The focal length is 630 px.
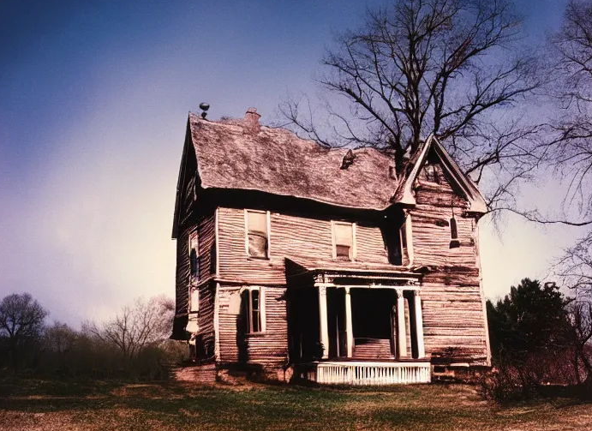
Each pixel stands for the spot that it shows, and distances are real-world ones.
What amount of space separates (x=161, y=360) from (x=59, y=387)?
2867 cm

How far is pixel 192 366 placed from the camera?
25.6m

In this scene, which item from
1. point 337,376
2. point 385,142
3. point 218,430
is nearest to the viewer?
point 218,430

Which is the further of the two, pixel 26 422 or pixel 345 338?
pixel 345 338

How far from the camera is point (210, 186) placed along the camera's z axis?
24.4m

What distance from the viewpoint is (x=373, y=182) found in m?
29.5

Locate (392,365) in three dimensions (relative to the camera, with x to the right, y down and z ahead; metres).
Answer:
(3.54, 5.49, 22.98)

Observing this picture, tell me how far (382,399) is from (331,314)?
325 inches

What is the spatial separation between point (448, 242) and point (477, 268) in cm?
172

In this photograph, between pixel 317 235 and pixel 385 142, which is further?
pixel 385 142

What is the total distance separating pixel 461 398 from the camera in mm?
18472

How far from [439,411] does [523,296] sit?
68.2ft

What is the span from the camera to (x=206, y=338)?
24.8 m

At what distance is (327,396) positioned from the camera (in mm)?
18313

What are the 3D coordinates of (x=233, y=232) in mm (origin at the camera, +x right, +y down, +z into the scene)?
(-2490, 682, 25009)

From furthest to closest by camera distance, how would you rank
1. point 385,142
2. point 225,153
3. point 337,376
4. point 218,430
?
point 385,142 > point 225,153 > point 337,376 > point 218,430

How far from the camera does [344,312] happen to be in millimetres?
25684

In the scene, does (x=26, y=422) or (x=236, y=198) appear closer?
(x=26, y=422)

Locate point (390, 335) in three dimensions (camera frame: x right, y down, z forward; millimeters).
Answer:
(3927, 4998, 26162)

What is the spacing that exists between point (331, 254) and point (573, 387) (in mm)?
11167

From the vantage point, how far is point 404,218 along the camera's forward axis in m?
27.4

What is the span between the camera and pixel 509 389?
17.5m

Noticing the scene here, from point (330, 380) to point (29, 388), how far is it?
396 inches
